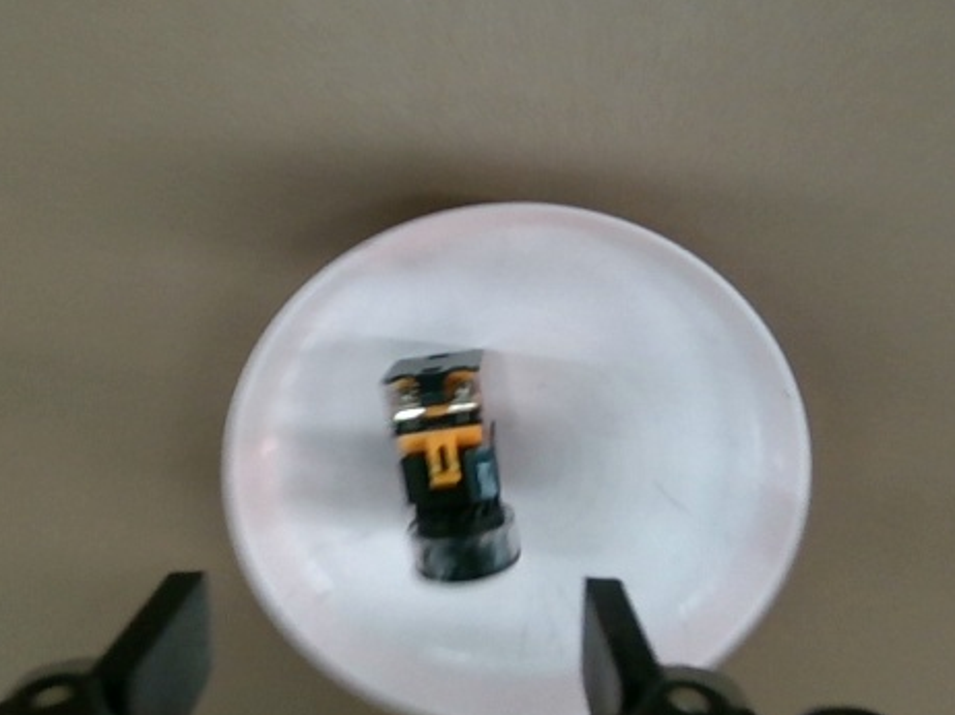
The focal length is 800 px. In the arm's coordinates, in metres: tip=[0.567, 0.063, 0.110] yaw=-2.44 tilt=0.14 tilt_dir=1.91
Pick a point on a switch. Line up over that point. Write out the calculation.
Switch: pixel (455, 470)
Spot straight below the gripper: (426, 464)
Offset right in the picture ≈ 0.009 m
Offset up in the picture ≈ -0.001 m
Picture right, in the arm's axes = (cos(yaw), sin(yaw)) = (cos(-2.44), sin(-2.44)) = (-0.764, -0.645)
Picture up, in the arm's axes = (-sin(yaw), cos(yaw)) = (0.645, -0.764)
Move = offset right × picture right + offset up × picture up = 0.009 × (-0.764, -0.645) + (-0.001) × (0.645, -0.764) = (-0.008, -0.005) m
Goal = tip + move = (0.567, 0.063) + (-0.008, -0.005) = (0.559, 0.058) m
Distance to move = √((-0.008)² + (-0.005)²) = 0.009 m
Lined up to begin with (within 0.02 m)? 0.009 < 0.02, so yes
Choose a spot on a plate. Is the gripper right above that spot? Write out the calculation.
Plate: pixel (676, 441)
Spot straight below the gripper: (426, 464)
Offset right in the picture ≈ 0.080 m
Offset up in the picture ≈ -0.005 m (as if seen from straight overhead; perspective puts the point's pixel above the landing spot)
Picture right, in the arm's axes = (cos(yaw), sin(yaw)) = (cos(-2.44), sin(-2.44)) = (-0.764, -0.645)
Picture up, in the arm's axes = (-sin(yaw), cos(yaw)) = (0.645, -0.764)
Move = offset right × picture right + offset up × picture up = 0.080 × (-0.764, -0.645) + (-0.005) × (0.645, -0.764) = (-0.064, -0.048) m
Goal = tip + move = (0.567, 0.063) + (-0.064, -0.048) = (0.503, 0.015) m
Distance to move = √((-0.064)² + (-0.048)²) = 0.080 m
Lined up (within 0.02 m)? 0.080 ≥ 0.02, so no
